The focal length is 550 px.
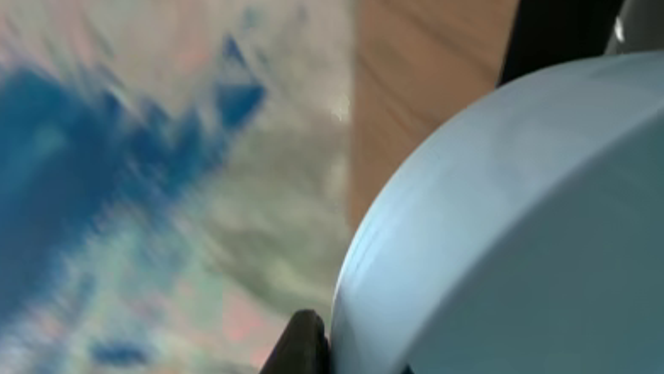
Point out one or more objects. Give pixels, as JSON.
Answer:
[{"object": "light blue cup", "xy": [603, 228]}]

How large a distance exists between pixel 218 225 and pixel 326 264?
0.15m

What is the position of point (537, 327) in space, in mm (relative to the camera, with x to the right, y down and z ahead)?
(46, 31, 125)

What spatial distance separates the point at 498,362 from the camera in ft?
0.41

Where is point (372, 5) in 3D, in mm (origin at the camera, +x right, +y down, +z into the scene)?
(35, -156, 466)

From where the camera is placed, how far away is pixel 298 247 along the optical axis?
653mm

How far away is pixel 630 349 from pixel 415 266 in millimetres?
84

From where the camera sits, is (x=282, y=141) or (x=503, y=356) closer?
(x=503, y=356)

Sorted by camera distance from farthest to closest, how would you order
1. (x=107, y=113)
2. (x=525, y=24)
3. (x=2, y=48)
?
(x=107, y=113) → (x=2, y=48) → (x=525, y=24)

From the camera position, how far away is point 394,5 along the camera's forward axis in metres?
0.42

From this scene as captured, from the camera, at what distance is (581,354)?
130mm

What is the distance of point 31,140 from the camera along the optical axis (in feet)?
1.66

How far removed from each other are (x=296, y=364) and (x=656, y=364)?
10.2cm

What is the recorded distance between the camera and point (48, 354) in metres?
0.64

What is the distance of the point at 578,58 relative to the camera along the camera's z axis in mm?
220

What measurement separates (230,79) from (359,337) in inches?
18.72

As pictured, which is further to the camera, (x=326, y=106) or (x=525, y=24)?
(x=326, y=106)

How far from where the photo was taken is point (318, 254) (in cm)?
66.7
